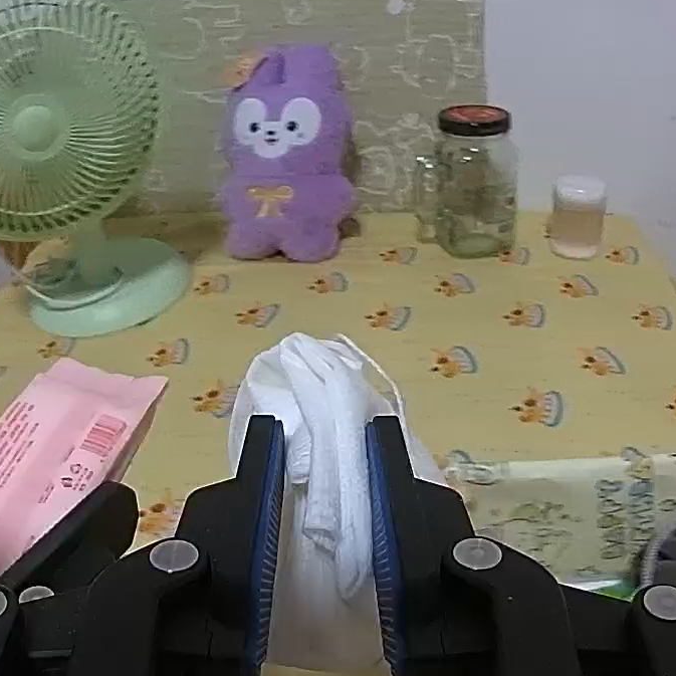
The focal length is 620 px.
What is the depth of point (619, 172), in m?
0.66
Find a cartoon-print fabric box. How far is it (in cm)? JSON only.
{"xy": [585, 518], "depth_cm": 24.3}
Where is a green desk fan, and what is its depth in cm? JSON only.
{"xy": [32, 96], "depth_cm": 39.8}
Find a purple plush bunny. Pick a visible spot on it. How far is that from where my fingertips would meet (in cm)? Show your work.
Where the fingertips would meet: at (326, 450), depth: about 12.9 cm
Purple plush bunny: at (288, 196), depth: about 60.1 cm
Forward = object depth - fingertip depth = 60.1 - 12.9 = 47.2 cm
Right of the fingertips: about -3.3 cm
Down from the fingertips: about -11.8 cm
Straight-line distance = sqrt(forward^2 + right^2 + down^2) = sqrt(47.2^2 + (-3.3)^2 + (-11.8)^2) = 48.8 cm
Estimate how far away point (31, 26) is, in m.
0.39
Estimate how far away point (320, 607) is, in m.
0.10
